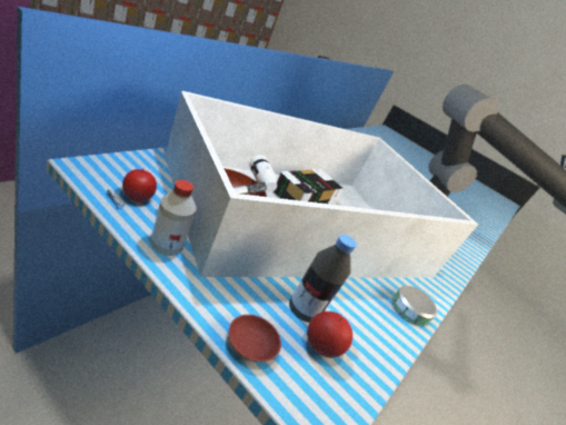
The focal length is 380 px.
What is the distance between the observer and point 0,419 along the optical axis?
3.303ft

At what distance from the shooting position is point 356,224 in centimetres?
72.0

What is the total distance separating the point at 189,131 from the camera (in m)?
0.771

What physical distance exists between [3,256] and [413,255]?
1.475 metres

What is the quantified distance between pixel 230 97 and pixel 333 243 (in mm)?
677

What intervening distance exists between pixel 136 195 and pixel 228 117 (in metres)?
0.317

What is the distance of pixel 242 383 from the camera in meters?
0.523

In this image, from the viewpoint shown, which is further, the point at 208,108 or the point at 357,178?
the point at 357,178

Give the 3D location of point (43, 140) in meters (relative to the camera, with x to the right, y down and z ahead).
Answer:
(-0.528, -0.159, 0.821)

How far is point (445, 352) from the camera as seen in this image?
2.025 meters

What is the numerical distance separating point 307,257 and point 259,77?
0.742m

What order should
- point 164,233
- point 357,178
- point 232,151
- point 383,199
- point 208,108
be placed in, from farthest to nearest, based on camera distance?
point 357,178, point 383,199, point 232,151, point 208,108, point 164,233

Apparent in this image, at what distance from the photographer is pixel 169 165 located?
88.5cm

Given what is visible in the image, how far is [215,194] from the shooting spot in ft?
2.045

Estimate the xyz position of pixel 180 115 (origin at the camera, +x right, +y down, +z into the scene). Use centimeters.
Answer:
(-22.5, -21.4, 83.7)

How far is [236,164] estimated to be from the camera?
39.78 inches

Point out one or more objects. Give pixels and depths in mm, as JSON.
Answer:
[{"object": "can", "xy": [414, 306], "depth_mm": 771}, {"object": "bottle", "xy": [323, 279], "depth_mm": 618}, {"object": "box", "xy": [308, 187], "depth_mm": 946}]

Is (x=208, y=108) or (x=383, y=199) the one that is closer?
(x=208, y=108)
